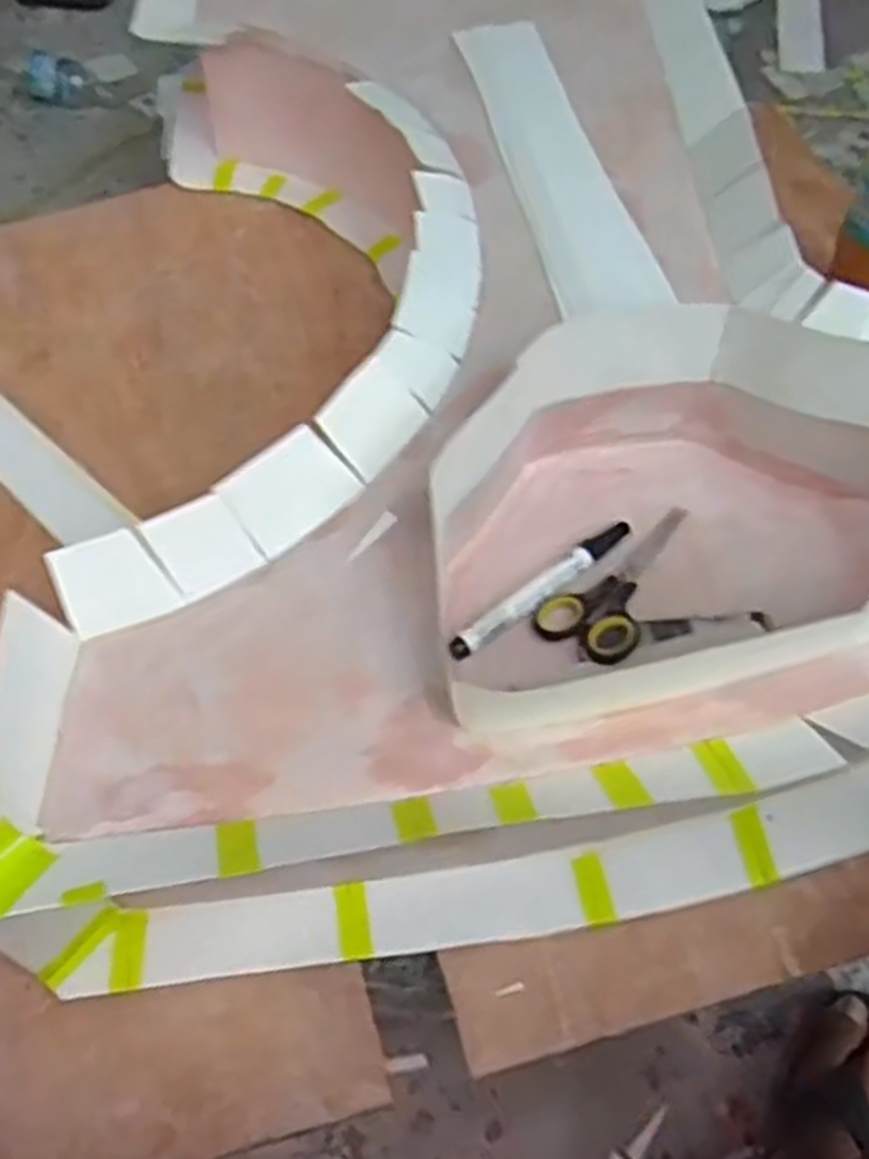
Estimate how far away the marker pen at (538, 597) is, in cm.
62.2
